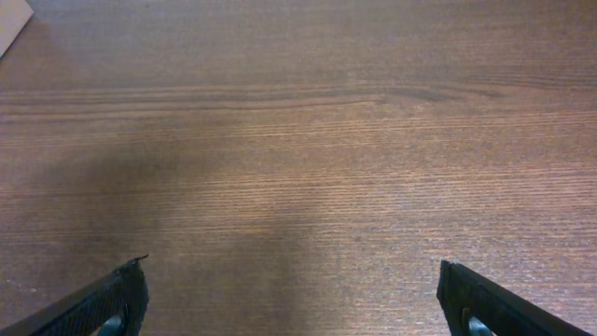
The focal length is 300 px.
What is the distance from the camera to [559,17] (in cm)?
29.6

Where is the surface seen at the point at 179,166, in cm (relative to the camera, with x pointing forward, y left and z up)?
(22.3, 8.6, 0.0)

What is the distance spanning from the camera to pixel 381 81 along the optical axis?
26.0 cm

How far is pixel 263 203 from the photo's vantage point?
8.08 inches

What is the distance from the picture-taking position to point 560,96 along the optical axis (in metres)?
0.244

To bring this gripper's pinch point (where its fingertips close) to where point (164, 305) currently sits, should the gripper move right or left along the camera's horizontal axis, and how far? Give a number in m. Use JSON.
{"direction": "left", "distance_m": 0.076}

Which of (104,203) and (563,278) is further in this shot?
(104,203)

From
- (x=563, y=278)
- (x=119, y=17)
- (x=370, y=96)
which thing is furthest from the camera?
(x=119, y=17)

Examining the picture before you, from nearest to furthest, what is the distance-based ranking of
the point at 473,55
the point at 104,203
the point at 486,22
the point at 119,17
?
1. the point at 104,203
2. the point at 473,55
3. the point at 486,22
4. the point at 119,17

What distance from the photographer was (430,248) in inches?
7.32

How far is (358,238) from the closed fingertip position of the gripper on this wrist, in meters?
0.105

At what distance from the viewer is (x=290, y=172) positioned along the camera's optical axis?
0.713 feet

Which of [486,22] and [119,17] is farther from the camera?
[119,17]

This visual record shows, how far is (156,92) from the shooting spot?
0.263 m

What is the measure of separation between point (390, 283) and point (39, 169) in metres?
0.262

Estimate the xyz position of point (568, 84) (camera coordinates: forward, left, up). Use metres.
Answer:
(0.250, -0.228, 0.069)

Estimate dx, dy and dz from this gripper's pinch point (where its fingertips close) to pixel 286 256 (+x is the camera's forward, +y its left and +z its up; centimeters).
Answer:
(9.2, 0.5, -2.0)

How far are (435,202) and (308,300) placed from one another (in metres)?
0.105

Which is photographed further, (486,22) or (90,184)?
(486,22)

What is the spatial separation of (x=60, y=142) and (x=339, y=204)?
0.737 ft

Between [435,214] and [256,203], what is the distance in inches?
4.64

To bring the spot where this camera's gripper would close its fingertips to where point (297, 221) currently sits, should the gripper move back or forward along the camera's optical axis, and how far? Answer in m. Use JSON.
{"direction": "forward", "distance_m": 0.103}

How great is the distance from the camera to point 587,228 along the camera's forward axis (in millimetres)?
189

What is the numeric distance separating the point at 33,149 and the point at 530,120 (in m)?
0.390

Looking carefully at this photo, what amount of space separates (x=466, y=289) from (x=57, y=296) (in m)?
0.218

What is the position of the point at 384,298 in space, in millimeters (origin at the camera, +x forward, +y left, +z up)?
(173, -51, -75)

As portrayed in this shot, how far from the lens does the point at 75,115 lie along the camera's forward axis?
253 mm
